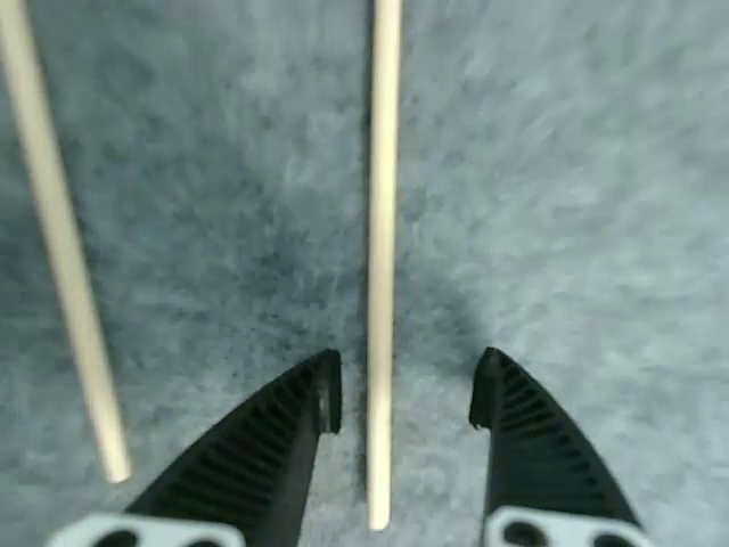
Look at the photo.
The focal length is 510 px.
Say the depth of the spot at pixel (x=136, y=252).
5 inches
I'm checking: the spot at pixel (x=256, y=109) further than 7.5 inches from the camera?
No
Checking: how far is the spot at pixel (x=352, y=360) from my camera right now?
5 inches
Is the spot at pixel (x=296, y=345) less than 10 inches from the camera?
Yes
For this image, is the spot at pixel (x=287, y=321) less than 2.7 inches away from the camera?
No
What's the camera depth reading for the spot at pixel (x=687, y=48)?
5 inches
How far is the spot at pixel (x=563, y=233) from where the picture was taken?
5 inches
